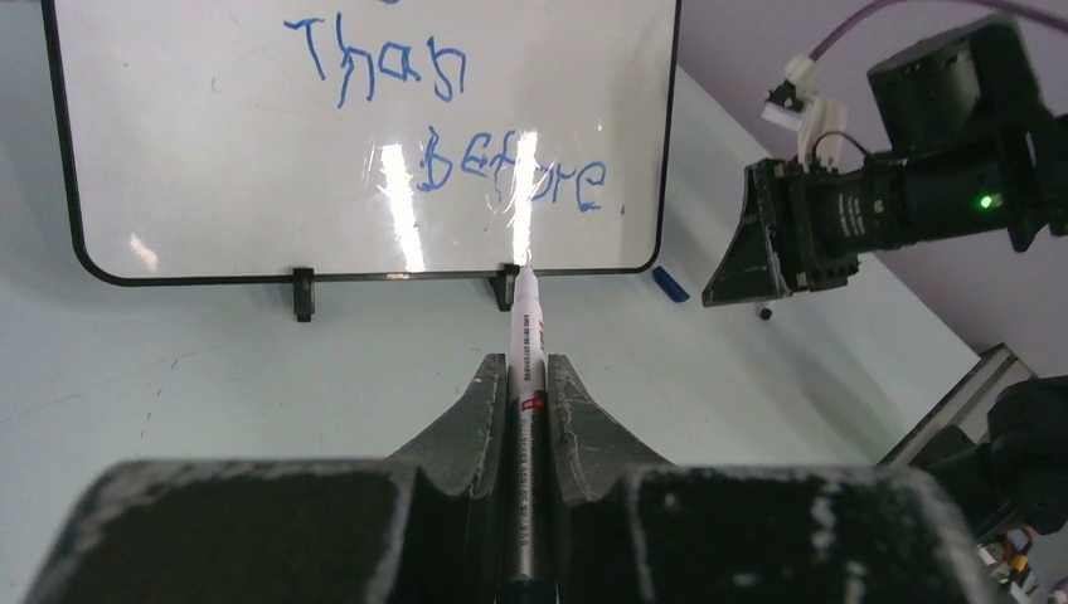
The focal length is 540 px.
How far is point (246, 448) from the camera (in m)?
0.323
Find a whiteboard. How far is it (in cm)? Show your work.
Location: (358, 139)
Endpoints: (62, 141), (666, 141)
Span in pixels = 666 − 62 = 604 px
Actual span ≈ 42.3 cm
Distance from the camera = focal length × actual span / span in pixels = 540 × 42.3 / 604 = 37.8 cm
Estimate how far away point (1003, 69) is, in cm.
28.9
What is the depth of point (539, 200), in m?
0.437
